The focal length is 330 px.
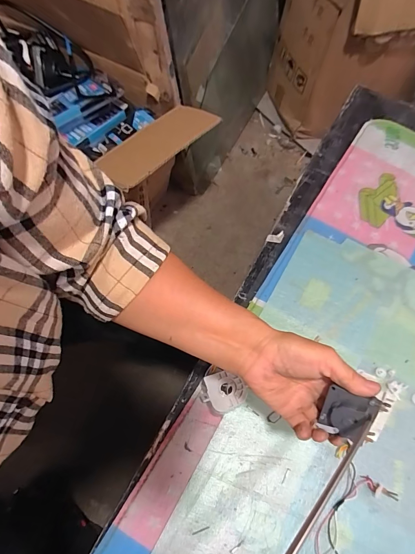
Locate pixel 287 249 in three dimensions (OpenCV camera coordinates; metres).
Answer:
(0.154, -0.035, 0.625)

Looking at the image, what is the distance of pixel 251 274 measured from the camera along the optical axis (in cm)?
60.4

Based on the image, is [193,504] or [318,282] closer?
[193,504]

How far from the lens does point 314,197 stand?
693mm

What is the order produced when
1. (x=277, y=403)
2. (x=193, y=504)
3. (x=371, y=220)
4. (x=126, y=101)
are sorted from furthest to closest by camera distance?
(x=126, y=101), (x=371, y=220), (x=193, y=504), (x=277, y=403)

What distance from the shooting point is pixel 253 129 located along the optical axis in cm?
119.6

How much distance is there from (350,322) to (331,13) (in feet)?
2.516

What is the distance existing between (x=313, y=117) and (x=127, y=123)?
0.559 metres

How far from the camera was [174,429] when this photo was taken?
0.457 m

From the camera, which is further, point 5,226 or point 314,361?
point 314,361

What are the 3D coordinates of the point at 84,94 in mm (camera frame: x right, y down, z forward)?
(-242, -339, 788)

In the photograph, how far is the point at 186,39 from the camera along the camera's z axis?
0.817 meters

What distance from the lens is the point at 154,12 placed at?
703 millimetres

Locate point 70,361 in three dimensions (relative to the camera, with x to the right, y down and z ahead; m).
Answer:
(-0.327, 0.224, 0.787)

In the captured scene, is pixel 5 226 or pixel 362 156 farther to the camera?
pixel 362 156

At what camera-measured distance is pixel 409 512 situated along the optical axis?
0.385m

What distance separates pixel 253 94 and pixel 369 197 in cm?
67.8

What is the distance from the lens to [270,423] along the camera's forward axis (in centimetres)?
45.7

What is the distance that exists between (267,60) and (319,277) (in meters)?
0.942

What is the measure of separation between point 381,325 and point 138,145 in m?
0.594

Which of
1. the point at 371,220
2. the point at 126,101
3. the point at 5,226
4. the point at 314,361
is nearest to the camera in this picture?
the point at 5,226

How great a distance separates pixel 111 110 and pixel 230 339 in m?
0.697

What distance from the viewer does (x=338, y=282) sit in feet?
1.903
